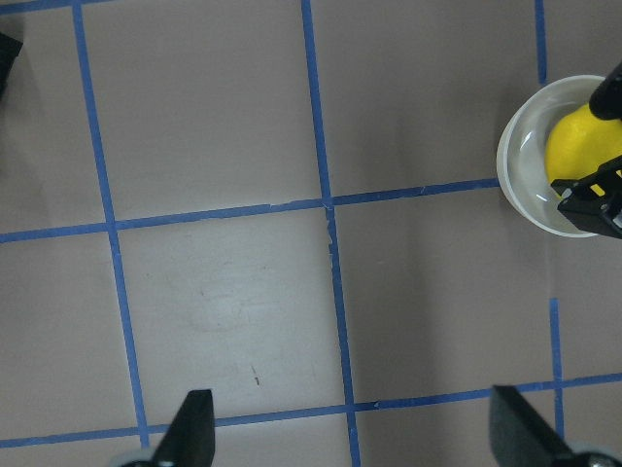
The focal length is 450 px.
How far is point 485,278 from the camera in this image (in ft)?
1.659

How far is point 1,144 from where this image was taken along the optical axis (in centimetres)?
48.4

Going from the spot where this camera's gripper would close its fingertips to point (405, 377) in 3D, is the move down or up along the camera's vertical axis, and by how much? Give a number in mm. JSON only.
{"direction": "down", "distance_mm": 105}

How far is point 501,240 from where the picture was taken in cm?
50.1

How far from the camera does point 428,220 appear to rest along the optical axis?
49.8 centimetres

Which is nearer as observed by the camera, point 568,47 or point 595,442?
point 568,47

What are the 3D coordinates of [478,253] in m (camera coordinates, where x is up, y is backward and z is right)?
(-0.020, -0.503, 0.184)

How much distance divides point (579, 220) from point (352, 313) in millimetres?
248

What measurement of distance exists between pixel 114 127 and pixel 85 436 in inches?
14.01

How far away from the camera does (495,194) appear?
19.51 inches

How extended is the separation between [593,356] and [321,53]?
18.04 inches

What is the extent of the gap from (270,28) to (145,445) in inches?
19.26

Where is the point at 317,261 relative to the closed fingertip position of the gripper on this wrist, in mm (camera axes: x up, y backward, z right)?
(29, -342, -8)

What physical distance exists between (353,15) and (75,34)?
0.293 m

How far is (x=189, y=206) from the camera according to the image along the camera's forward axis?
0.494 m

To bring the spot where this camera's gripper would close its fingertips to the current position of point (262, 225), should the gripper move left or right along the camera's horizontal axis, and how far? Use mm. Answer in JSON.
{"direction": "left", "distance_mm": 68}

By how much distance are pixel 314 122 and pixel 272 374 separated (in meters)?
0.287

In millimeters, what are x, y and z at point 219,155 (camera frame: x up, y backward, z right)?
(87, -488, -102)

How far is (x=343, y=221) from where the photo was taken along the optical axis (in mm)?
497

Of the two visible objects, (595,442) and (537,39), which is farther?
(595,442)

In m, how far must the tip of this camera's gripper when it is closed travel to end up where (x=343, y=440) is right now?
0.409

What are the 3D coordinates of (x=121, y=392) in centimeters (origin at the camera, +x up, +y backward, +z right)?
(-18.1, -51.8, -22.0)

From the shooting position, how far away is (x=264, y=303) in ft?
1.664

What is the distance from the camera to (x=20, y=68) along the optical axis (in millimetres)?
476
